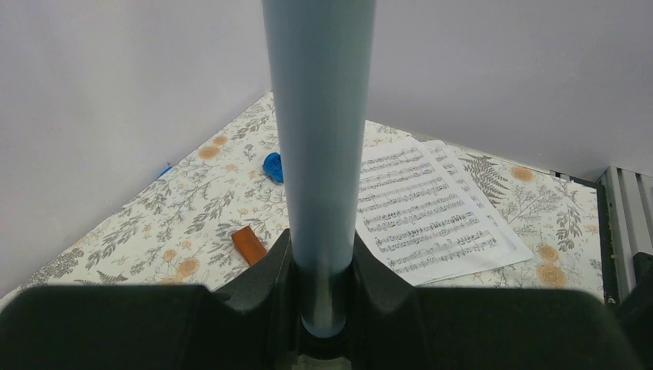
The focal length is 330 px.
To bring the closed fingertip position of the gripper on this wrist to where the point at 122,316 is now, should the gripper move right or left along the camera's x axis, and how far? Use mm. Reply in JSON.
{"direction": "left", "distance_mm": 18}

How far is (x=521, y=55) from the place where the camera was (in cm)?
57.7

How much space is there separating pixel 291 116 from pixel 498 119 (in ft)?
2.311

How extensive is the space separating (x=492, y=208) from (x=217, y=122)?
55.3 cm

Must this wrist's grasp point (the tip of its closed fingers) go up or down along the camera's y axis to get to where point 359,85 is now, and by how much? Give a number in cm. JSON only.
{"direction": "up", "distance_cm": 3.8}

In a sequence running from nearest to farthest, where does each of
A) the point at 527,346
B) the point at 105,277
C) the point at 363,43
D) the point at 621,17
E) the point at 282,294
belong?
the point at 527,346, the point at 363,43, the point at 282,294, the point at 105,277, the point at 621,17

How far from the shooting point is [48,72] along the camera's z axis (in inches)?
15.62

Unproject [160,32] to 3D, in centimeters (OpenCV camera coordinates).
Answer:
(-26.0, -24.1, 50.9)

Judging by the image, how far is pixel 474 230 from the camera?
0.514m

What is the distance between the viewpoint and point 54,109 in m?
0.414

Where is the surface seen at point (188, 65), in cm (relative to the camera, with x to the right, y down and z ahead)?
(-24.5, -21.6, 57.6)

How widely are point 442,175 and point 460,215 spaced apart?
9.5cm

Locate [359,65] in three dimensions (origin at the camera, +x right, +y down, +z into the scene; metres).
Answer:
(0.006, -0.022, 0.059)

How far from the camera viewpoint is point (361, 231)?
0.509 m

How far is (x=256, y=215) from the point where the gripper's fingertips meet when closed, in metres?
0.402

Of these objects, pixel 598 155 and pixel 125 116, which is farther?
pixel 598 155

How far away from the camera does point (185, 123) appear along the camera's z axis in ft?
2.019

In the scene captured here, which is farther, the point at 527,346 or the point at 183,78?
the point at 183,78

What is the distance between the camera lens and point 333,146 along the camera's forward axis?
0.225 ft

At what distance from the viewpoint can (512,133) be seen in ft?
2.198

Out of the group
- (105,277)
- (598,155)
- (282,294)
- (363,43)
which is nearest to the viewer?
(363,43)

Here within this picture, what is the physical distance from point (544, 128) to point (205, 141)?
0.666 metres

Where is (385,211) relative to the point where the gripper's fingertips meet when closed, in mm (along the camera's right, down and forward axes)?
(95, 19, 391)

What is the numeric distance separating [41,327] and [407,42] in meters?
0.712

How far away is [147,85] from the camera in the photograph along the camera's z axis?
51.8 cm

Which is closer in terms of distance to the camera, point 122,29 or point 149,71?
point 122,29

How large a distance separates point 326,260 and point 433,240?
44.2 cm
